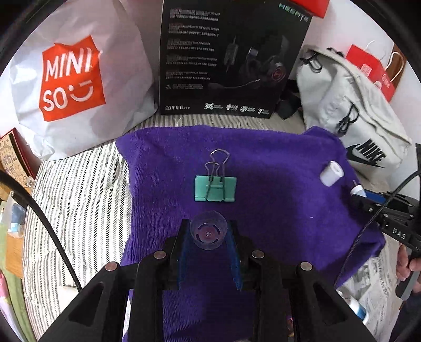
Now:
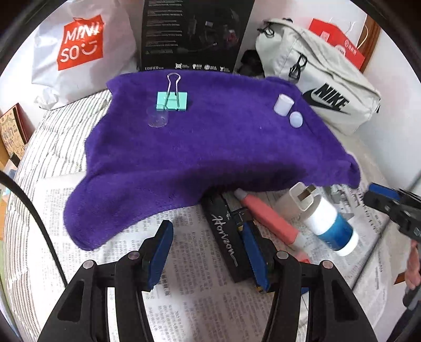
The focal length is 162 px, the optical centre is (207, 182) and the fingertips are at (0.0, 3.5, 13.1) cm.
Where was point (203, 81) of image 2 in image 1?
[246, 145]
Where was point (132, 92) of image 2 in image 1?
[156, 165]
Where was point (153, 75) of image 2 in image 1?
[181, 134]
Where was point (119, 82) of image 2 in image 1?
[135, 148]
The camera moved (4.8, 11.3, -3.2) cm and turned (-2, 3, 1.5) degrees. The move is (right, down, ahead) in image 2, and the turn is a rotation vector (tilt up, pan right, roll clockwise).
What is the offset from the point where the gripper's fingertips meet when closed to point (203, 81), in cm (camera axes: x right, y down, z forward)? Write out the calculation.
Same point in image 1: (246, 145)
Lens distortion: too large to triangulate
Depth by eye ≈ 23.3 cm
Right of the camera ≈ -0.8 cm
Down from the camera ≈ -17.0 cm
Offset = (right, down, depth) − fingertips = (-0.8, -17.0, 23.3) − (0.0, 3.5, 13.1) = (-0.8, -20.5, 10.2) cm
Between the fingers? no
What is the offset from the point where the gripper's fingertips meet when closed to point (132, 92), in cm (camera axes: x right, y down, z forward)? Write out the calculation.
Same point in image 1: (156, 165)
Lens distortion: too large to triangulate
Depth by eye ≈ 18.6 cm
Right of the camera ≈ -10.8 cm
Down from the camera ≈ -12.9 cm
Offset = (right, down, depth) − fingertips = (-10.8, -12.9, 18.6) − (0.0, 3.5, 13.1) = (-10.8, -16.4, 5.5) cm
Between the fingers? no
